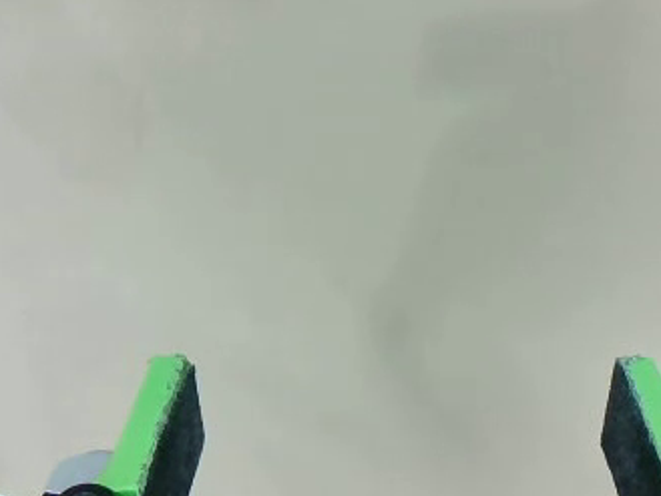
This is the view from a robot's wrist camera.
(1) Depth reading at the surface at (x=384, y=306)? Answer in a sentence.
Solution: From the lens, the surface at (x=384, y=306) is about 349 millimeters away.
(2) Please estimate how far the surface at (x=571, y=97) lies from the surface at (x=384, y=306). Reply in plain English.
Solution: Straight-line distance, the surface at (x=571, y=97) to the surface at (x=384, y=306): 134 millimeters.
(3) Is the surface at (x=465, y=117) more than 100 millimeters from where the picture was taken? Answer yes or no.
Solution: Yes.
(4) The surface at (x=465, y=117) is how far from the surface at (x=388, y=314)? Answer in a sentence.
Solution: The segment joining the surface at (x=388, y=314) and the surface at (x=465, y=117) has a length of 101 millimeters.
(5) What's the depth to the surface at (x=571, y=97)? Answer in a sentence.
Solution: Measured from the camera, the surface at (x=571, y=97) is 324 millimeters away.
(6) Tell me the distance from the viewpoint to the surface at (x=491, y=223). Answer in a sentence.
Solution: From where the picture was taken, the surface at (x=491, y=223) is about 338 millimeters away.
(7) The surface at (x=388, y=314) is how far from the camera? Answer in a sentence.
Solution: The picture puts the surface at (x=388, y=314) at a depth of 350 millimeters.
(8) what depth is the surface at (x=35, y=207) at
Answer in a sentence.
Solution: The z-distance from the camera to the surface at (x=35, y=207) is 349 millimeters.
